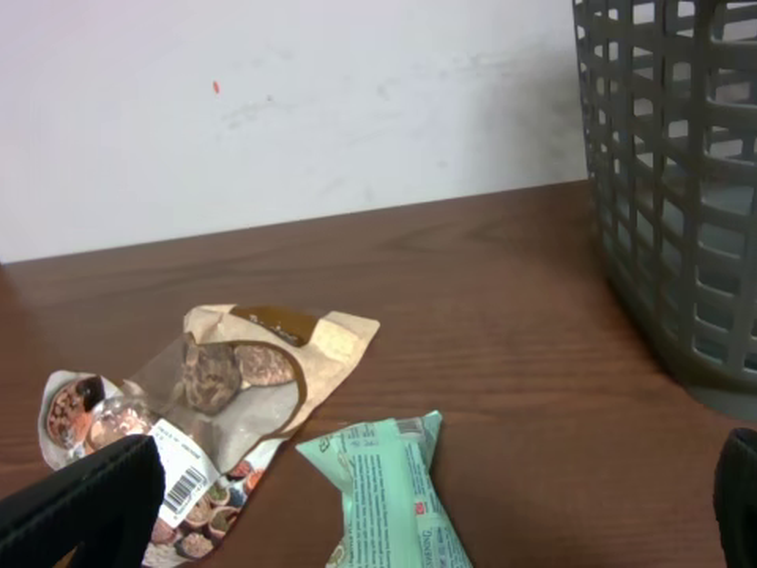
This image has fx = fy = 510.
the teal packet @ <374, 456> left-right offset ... 1.4 centimeters left
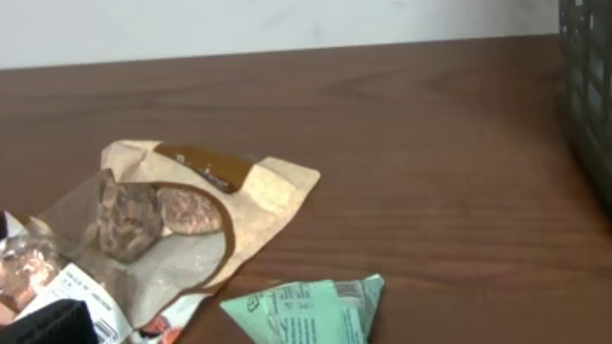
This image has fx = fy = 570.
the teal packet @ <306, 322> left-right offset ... 2.4 centimeters left
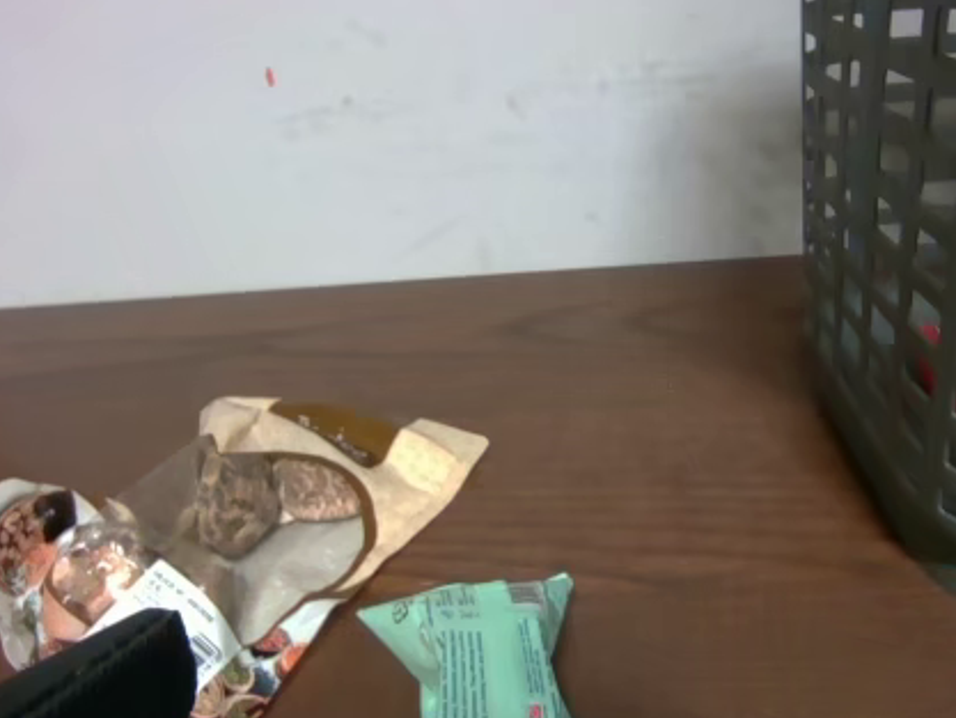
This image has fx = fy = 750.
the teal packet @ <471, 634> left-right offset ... 2.4 centimeters left
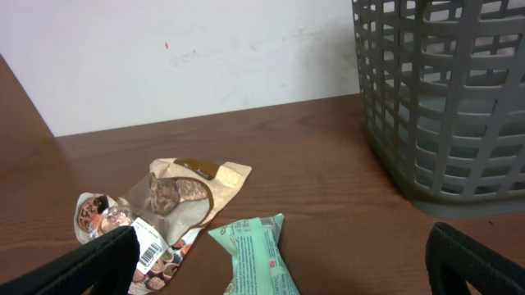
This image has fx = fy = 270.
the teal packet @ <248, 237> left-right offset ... 1.4 centimeters left
